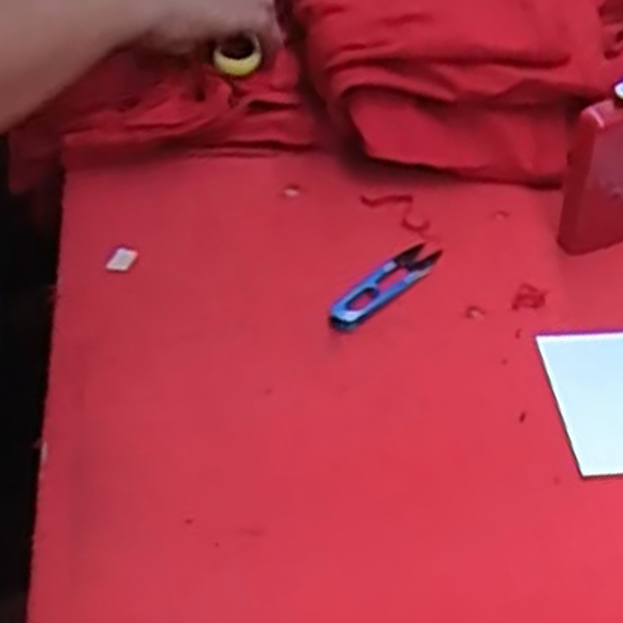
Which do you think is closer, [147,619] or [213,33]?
[147,619]

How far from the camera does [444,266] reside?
27.37 inches

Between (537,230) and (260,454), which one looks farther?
(537,230)

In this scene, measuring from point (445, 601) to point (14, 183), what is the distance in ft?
1.603

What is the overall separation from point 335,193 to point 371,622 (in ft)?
1.104

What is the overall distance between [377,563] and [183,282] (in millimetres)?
239

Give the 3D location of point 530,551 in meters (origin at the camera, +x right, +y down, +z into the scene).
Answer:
(0.112, 0.123, 0.529)

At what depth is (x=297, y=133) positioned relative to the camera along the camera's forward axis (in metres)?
0.786

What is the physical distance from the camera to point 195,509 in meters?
0.545

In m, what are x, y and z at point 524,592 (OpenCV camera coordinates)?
(0.106, 0.140, 0.512)

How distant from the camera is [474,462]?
567 millimetres

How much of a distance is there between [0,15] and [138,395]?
0.230m

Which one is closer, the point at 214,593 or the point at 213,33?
the point at 214,593

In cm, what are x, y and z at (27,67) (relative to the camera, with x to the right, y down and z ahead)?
(-15.8, -13.6, 63.3)

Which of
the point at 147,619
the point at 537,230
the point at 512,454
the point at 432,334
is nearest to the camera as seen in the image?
the point at 147,619

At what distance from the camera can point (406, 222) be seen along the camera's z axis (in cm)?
72.6

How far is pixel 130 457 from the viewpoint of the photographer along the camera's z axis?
580mm

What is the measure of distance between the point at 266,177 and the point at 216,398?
8.23 inches

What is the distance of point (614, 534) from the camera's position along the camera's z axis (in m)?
0.534

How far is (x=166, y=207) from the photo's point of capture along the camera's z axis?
0.743 meters

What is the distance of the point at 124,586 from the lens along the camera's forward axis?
511 mm

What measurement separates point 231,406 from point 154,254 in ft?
0.487

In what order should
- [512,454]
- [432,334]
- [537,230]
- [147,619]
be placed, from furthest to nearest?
[537,230]
[432,334]
[512,454]
[147,619]
